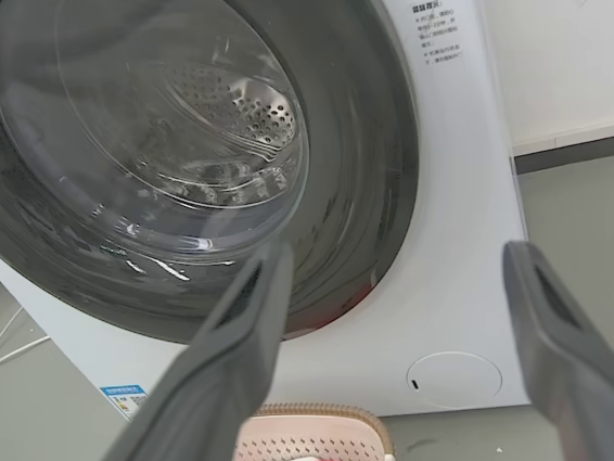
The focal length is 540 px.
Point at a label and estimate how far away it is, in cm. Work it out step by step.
Pixel: (437, 24)
Edge pixels: (430, 0), (444, 61)
Apparent size = √((444 - 430)² + (61 - 0)²) = 63 px
Actual size ≈ 4.5 cm
Depth = focal length · actual size / apparent size = 540 · 4.5 / 63 = 38.6 cm
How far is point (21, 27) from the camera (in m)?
0.459
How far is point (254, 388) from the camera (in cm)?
8.8
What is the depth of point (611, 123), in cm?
104.7
